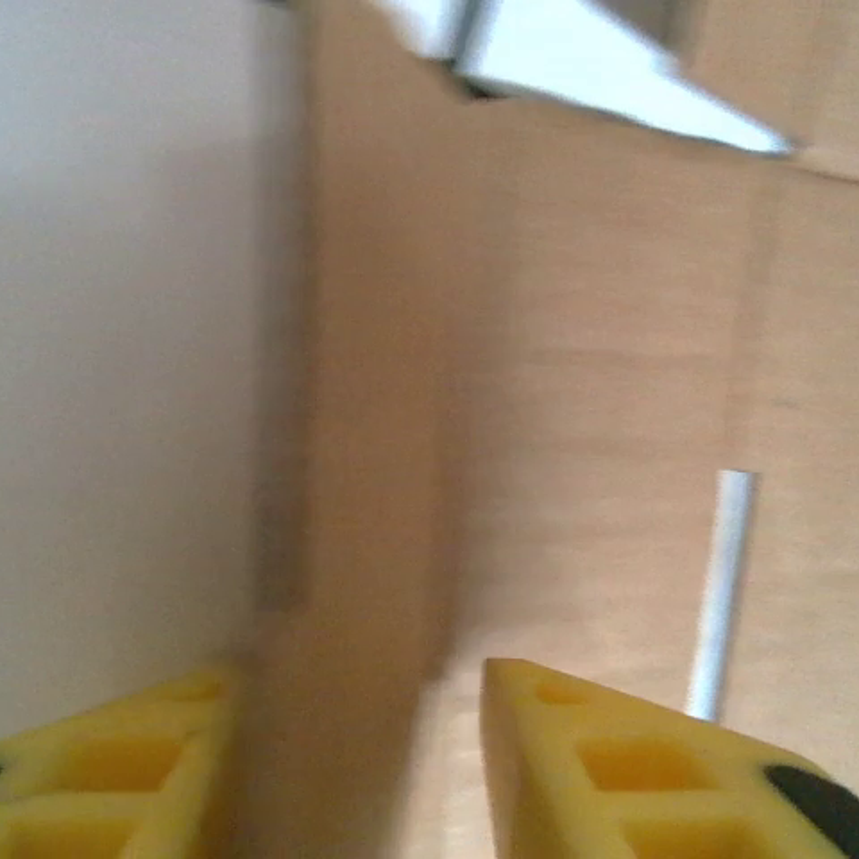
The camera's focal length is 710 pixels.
Looking at the gripper, is the slit @ (729, 593) off to its left or its right? Answer: right
Determine the axial distance between the fingertips and the slit @ (729, 593). Give it in centimeters. Leave out the unit. Answer: 3.5
